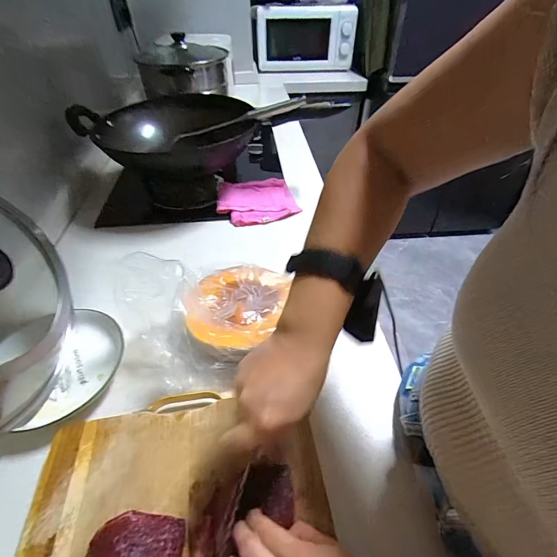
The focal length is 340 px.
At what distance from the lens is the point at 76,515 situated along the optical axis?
318 mm

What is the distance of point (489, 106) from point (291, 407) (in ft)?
0.93

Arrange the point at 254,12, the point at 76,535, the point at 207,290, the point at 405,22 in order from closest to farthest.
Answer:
1. the point at 76,535
2. the point at 207,290
3. the point at 405,22
4. the point at 254,12

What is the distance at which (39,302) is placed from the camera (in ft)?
1.88

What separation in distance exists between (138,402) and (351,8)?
5.966ft

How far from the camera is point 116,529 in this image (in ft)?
0.96

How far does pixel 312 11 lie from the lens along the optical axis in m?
1.49

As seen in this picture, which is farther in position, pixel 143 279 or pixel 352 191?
pixel 143 279

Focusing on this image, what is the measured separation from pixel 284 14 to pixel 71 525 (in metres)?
1.96

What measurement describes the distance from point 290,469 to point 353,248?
0.770ft

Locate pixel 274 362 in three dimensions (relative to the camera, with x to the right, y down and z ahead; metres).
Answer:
(-0.003, 0.070, 0.279)

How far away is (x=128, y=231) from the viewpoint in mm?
710

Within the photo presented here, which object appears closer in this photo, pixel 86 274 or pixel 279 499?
pixel 279 499

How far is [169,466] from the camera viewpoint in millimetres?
349

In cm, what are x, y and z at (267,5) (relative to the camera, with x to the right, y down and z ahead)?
(-4.7, -121.4, 149.4)

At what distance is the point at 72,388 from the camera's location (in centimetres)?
43.8

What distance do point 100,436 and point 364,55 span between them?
5.535 ft

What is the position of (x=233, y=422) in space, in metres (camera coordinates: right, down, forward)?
(-0.051, 0.163, 0.381)

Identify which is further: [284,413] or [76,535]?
[76,535]

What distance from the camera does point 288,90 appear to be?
1.62 m

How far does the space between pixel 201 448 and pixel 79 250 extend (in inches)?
19.78

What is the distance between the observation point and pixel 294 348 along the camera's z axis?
0.28 meters

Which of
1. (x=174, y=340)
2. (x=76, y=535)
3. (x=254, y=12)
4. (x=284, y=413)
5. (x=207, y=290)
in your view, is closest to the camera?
(x=284, y=413)
